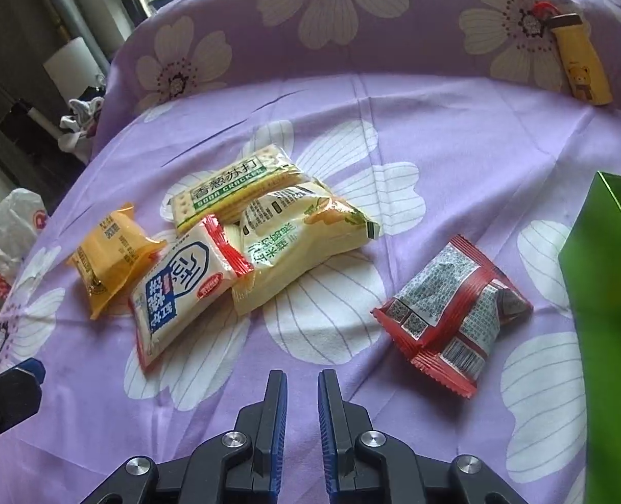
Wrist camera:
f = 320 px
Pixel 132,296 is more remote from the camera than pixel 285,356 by 44 millimetres.
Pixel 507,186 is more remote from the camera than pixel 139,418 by 43 millimetres.
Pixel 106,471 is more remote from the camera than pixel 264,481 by 69 millimetres.
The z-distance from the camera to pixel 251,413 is 86 millimetres.
